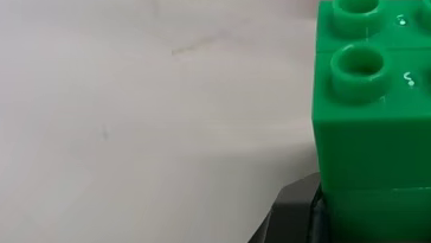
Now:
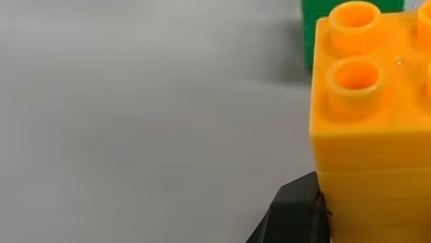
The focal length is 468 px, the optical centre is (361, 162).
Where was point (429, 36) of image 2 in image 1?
moved
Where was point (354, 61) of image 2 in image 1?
moved
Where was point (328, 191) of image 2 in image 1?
moved
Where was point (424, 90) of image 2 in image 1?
moved
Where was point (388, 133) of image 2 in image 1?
moved
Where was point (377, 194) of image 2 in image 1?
moved
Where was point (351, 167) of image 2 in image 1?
moved
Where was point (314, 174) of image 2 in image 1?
on the gripper
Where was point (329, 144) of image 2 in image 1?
moved
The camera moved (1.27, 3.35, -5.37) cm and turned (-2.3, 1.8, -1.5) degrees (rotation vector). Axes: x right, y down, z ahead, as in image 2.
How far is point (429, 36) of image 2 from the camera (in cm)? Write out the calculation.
Match in image 1: it moved, so can't triangulate
Depth ≈ 8.7 cm
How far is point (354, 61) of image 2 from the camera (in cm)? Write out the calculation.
Match in image 1: it moved, so can't triangulate
Depth ≈ 8.1 cm
